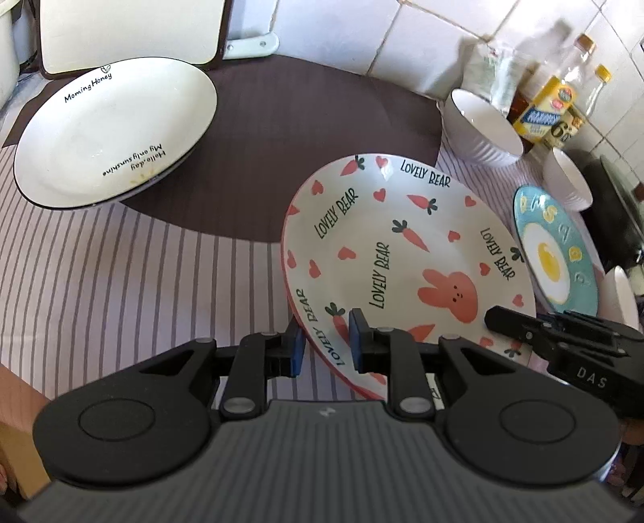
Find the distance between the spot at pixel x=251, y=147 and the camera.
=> 23.0 centimetres.
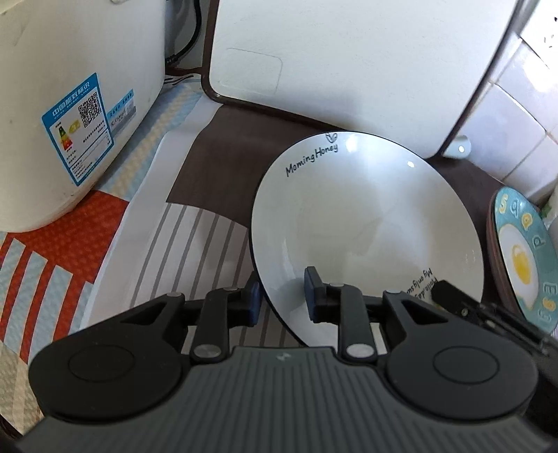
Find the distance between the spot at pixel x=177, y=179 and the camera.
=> 18.5 centimetres.
